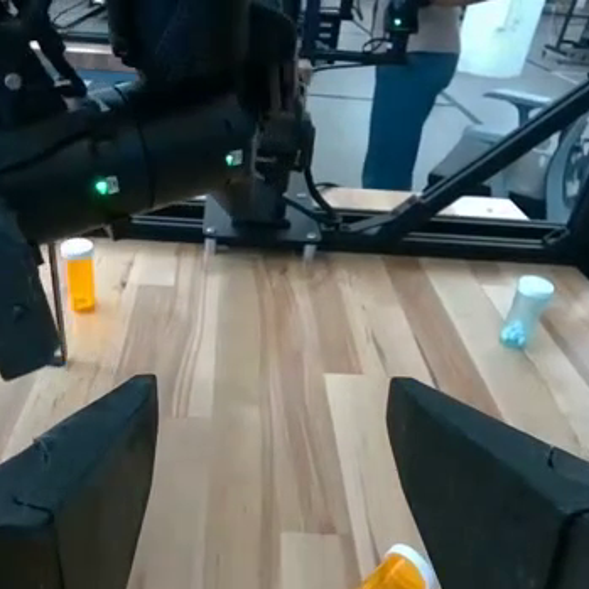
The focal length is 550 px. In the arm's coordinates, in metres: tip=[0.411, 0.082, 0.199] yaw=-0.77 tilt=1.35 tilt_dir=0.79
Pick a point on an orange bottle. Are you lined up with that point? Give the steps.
Orange bottle: pixel (400, 567)
Going straight down, the gripper lands: below the picture
Gap right in the picture: about 0.086 m
Gap up in the picture: about 0.086 m
Picture right, in the arm's axes = (cos(yaw), sin(yaw)) = (cos(-0.77), sin(-0.77)) = (0.718, -0.696)
Picture up, in the arm's axes = (-sin(yaw), cos(yaw)) = (0.696, 0.718)
Move = gap right * picture right + gap up * picture up = 0.086 * (0.718, -0.696) + 0.086 * (0.696, 0.718) = (0.122, 0.002) m
Target = tip + move = (0.411, 0.082) + (0.122, 0.002) = (0.533, 0.084) m
Length of the move = sqrt(0.122^2 + 0.002^2) = 0.122 m
Lined up (within 0.02 m)? 0.122 >= 0.02, so no
